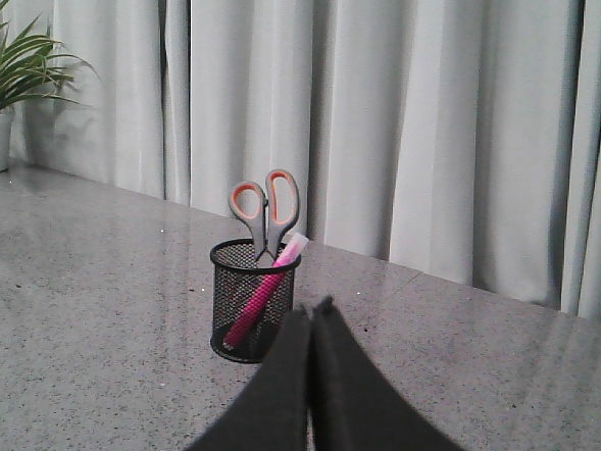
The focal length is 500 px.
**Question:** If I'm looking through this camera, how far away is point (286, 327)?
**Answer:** The depth is 10.2 centimeters.

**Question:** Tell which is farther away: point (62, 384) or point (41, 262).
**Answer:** I'd go with point (41, 262).

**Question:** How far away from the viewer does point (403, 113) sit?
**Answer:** The depth is 75.8 centimeters.

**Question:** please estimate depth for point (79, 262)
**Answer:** That's 69.5 centimeters.

